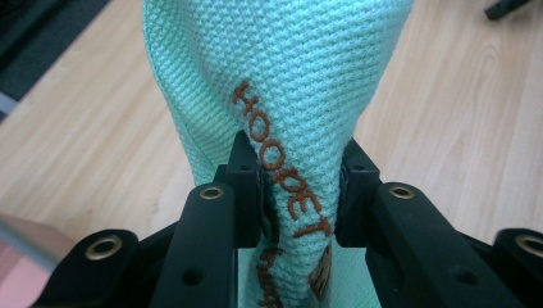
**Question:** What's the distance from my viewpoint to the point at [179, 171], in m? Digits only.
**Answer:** 0.284

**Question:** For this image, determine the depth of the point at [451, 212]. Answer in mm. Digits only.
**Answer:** 236

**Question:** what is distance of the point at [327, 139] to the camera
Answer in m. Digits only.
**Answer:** 0.079

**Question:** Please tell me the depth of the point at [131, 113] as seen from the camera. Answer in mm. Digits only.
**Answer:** 319

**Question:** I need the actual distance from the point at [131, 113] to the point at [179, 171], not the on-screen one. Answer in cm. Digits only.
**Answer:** 10.0

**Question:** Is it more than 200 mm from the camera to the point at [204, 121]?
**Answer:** no

